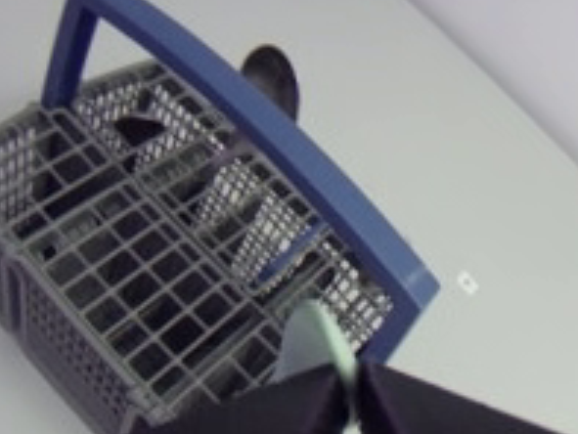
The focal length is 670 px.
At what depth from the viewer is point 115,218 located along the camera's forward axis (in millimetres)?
318

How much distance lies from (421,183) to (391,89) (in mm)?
121

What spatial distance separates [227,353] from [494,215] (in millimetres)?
379

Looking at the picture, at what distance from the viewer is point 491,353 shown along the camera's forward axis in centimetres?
50.4

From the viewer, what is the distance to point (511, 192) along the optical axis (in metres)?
0.63

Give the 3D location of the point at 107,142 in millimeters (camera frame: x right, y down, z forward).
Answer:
(-97, -39, 344)

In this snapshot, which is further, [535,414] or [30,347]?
[535,414]

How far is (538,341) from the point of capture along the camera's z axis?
1.735ft

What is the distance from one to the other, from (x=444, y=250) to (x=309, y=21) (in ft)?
0.95

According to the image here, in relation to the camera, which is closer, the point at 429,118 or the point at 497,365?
the point at 497,365

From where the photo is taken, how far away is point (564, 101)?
0.70 m

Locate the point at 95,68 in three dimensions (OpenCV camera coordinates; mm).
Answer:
(-164, -123, 536)

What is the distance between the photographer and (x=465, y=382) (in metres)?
0.48

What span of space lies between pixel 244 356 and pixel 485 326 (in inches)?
10.89

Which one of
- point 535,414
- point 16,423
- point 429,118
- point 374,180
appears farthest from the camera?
point 429,118

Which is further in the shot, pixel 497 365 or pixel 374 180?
pixel 374 180

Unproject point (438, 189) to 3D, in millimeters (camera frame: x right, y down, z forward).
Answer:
(136, -25, 597)

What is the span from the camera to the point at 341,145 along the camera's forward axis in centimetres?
58.6

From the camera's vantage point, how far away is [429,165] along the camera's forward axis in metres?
0.61

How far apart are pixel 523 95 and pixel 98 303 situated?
1.971 feet

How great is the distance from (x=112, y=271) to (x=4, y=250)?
0.06m

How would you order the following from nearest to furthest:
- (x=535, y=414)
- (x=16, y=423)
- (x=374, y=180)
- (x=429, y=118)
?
1. (x=16, y=423)
2. (x=535, y=414)
3. (x=374, y=180)
4. (x=429, y=118)

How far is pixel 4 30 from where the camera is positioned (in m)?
0.53
